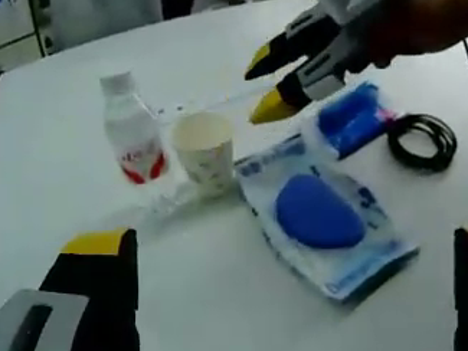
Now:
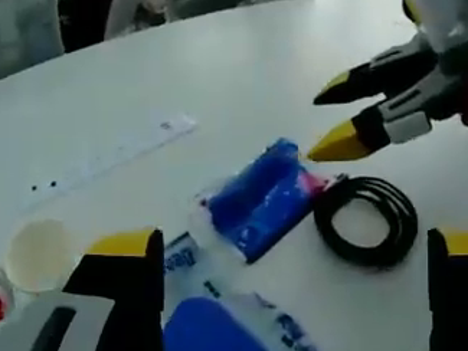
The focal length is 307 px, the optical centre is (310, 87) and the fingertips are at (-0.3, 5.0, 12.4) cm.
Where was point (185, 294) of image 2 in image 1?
[295, 172]
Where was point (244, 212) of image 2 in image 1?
[339, 127]
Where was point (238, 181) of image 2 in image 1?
[334, 106]
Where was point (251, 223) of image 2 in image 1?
[343, 134]
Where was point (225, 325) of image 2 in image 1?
[323, 191]
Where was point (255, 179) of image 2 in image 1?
[346, 106]
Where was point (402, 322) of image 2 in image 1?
[442, 206]
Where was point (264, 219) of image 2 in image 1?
[352, 132]
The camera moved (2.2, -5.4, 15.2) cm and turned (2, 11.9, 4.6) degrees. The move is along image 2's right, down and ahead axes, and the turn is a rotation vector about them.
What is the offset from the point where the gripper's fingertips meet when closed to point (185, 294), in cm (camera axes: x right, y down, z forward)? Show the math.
Same point in image 1: (295, 172)
Lens distortion: too large to triangulate
Depth ≈ 20.0 cm
Right of the camera ≈ -10.6 cm
Down from the camera ≈ 17.4 cm
Offset = (right, down, depth) - fingertips = (-10.6, 17.4, 20.0) - (-0.3, 5.0, 12.4) = (-10.3, 12.4, 7.6) cm
Would closing now pinch that exact spot? no
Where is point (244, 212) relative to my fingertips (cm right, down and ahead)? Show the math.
Same point in image 1: (339, 127)
Lens distortion: too large to triangulate
Depth ≈ 28.4 cm
Right of the camera ≈ -6.5 cm
Down from the camera ≈ 12.4 cm
Offset = (right, down, depth) - fingertips = (-6.5, 12.4, 28.4) - (-0.3, 5.0, 12.4) = (-6.2, 7.4, 16.0) cm
Would closing now pinch that exact spot? no
